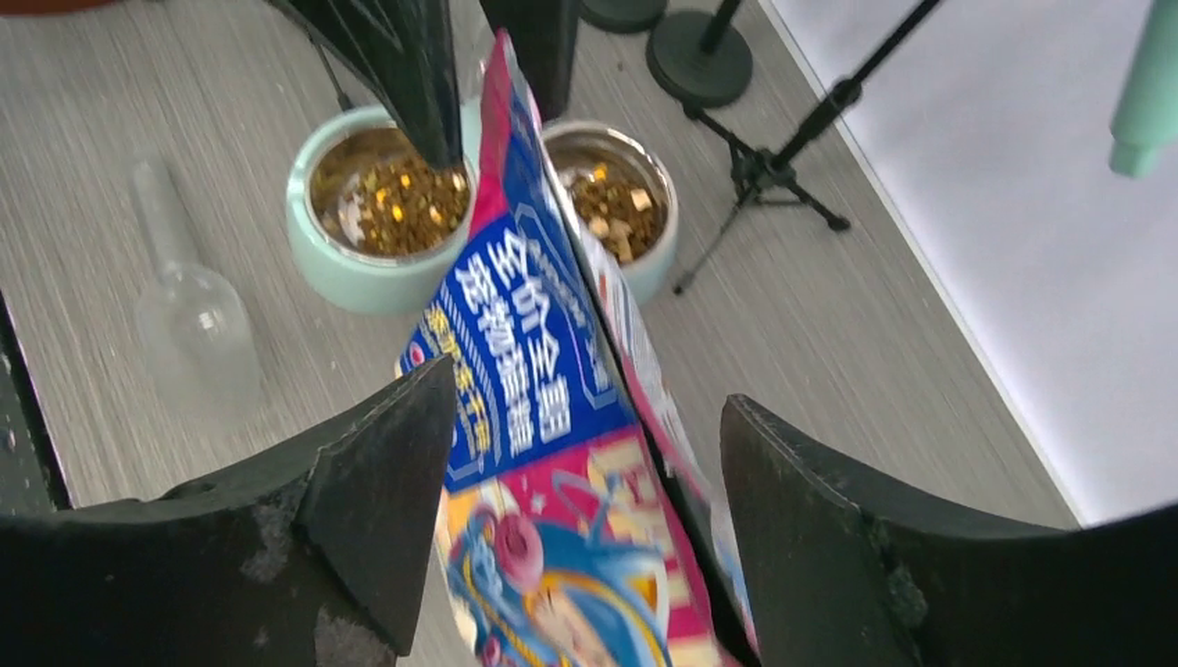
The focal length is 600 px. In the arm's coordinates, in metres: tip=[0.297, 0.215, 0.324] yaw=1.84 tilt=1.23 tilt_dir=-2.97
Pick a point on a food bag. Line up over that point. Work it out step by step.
Food bag: pixel (574, 569)
Where the gripper would land: (526, 454)
Offset right in the image ~ 0.019 m
Offset up in the image ~ -0.041 m
Image right, in the arm's axes = (cos(yaw), sin(yaw)) = (cos(1.84), sin(1.84)) = (-0.266, 0.964)
Image up, in the arm's axes = (-sin(yaw), cos(yaw)) = (-0.964, -0.266)
Move = offset right * image right + offset up * image up = 0.019 * (-0.266, 0.964) + (-0.041) * (-0.964, -0.266) = (0.034, 0.029) m
New position = tip + move = (0.297, 0.215) + (0.034, 0.029) = (0.331, 0.244) m
Length of the move = sqrt(0.034**2 + 0.029**2) = 0.045 m
Lined up before moving (within 0.02 m)? 0.045 >= 0.02, so no
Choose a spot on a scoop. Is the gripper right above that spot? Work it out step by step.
Scoop: pixel (189, 311)
Where the gripper would land: (526, 454)
Offset right in the image ~ -0.207 m
Offset up in the image ~ 0.118 m
Image right, in the arm's axes = (cos(yaw), sin(yaw)) = (cos(1.84), sin(1.84)) = (-0.266, 0.964)
Image up, in the arm's axes = (-sin(yaw), cos(yaw)) = (-0.964, -0.266)
Move = offset right * image right + offset up * image up = -0.207 * (-0.266, 0.964) + 0.118 * (-0.964, -0.266) = (-0.059, -0.231) m
New position = tip + move = (0.297, 0.215) + (-0.059, -0.231) = (0.238, -0.016) m
Length of the move = sqrt((-0.059)**2 + (-0.231)**2) = 0.238 m
Lined up (within 0.02 m)? 0.238 >= 0.02, so no
